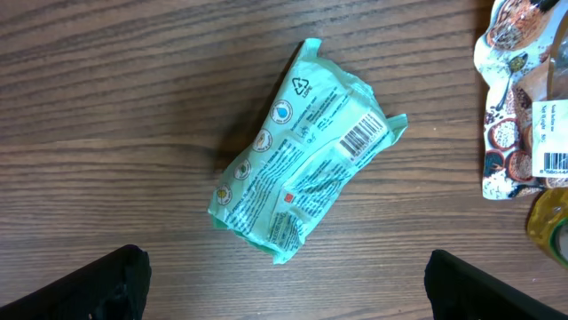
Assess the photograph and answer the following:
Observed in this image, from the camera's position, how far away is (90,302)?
7.1cm

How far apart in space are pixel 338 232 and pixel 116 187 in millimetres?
163

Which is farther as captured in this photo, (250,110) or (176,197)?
(176,197)

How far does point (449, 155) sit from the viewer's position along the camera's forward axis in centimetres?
19.8

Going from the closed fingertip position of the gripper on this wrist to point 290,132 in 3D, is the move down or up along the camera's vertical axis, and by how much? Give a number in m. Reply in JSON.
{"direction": "up", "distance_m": 0.049}

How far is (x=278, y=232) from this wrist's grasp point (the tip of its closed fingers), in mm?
85

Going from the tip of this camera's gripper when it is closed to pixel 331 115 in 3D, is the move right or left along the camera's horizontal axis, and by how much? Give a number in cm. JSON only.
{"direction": "right", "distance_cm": 2.7}

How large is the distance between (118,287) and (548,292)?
0.34m

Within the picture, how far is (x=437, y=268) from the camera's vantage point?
8.9 centimetres

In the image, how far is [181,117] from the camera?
18.2cm

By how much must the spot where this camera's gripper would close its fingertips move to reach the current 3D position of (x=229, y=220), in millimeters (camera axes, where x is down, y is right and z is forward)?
(0, -31, 71)

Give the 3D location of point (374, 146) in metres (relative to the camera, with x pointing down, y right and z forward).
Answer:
(-0.008, 0.053, 0.170)

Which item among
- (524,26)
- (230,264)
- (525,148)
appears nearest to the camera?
(524,26)

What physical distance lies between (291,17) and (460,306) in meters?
0.15

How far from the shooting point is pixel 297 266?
23.0 cm

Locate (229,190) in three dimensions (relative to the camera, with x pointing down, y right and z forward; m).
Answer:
(0.017, -0.031, 0.162)

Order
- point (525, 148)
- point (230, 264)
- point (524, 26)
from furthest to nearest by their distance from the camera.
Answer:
point (230, 264) > point (525, 148) > point (524, 26)

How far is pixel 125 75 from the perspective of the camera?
171 millimetres

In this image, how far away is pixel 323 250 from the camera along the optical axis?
225 millimetres

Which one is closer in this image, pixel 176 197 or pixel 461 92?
pixel 461 92

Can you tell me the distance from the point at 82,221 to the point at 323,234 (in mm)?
178

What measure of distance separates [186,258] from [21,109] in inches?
5.73

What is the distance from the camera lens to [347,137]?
0.17 meters

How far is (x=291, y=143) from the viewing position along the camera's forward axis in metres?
0.16

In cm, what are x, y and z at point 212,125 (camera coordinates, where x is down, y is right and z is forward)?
(-2.2, -4.6, 18.5)

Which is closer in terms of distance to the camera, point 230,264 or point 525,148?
point 525,148

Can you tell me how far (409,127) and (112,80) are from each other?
189 millimetres
